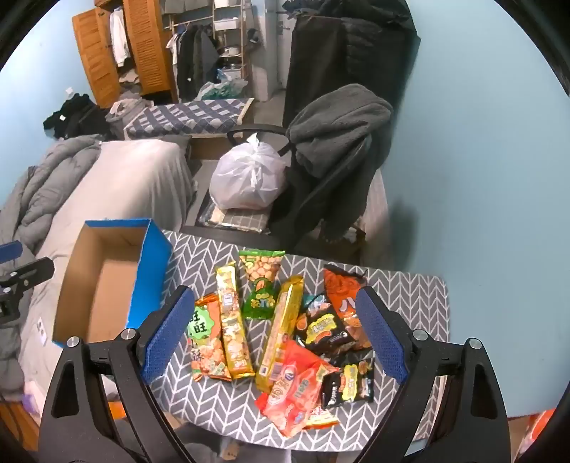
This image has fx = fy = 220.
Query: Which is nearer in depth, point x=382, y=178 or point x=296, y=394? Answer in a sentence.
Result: Point x=296, y=394 is in front.
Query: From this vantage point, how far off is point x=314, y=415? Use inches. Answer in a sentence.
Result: It's roughly 9.7 inches from the lens.
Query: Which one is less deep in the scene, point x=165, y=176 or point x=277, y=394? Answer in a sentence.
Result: Point x=277, y=394 sits closer.
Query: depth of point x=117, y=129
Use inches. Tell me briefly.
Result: 57.6 inches from the camera.
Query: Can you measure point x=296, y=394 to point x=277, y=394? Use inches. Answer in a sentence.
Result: I get 1.1 inches.
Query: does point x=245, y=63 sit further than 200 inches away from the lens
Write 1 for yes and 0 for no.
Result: 0
